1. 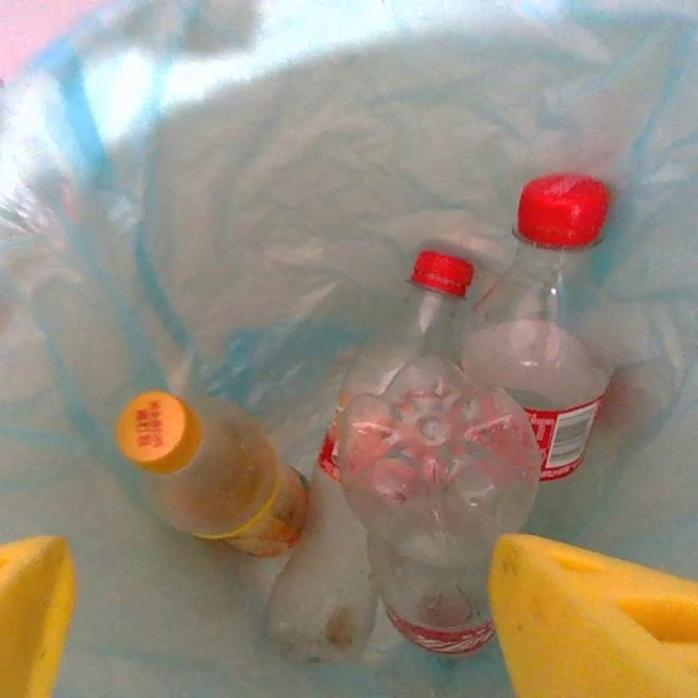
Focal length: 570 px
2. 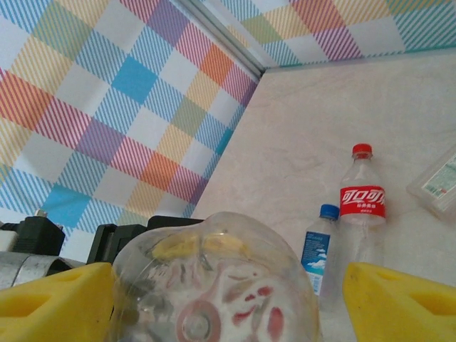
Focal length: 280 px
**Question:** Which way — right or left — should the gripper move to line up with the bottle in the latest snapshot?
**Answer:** right

